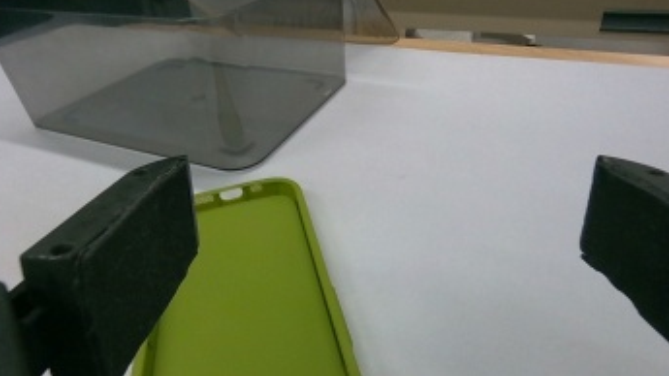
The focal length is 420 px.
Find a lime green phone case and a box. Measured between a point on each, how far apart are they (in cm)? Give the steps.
Lime green phone case: at (253, 322), depth ≈ 17.1 cm
Box: at (169, 61), depth ≈ 23.7 cm
Offset across the image ≈ 13.5 cm
Depth offset = 23.7 - 17.1 = 6.6 cm
Straight-line distance = sqrt(offset across the image^2 + depth offset^2) = sqrt(13.5^2 + 6.6^2) = 15.0 cm
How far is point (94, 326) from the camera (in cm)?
5.9
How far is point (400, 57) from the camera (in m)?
0.428
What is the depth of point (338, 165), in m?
0.267
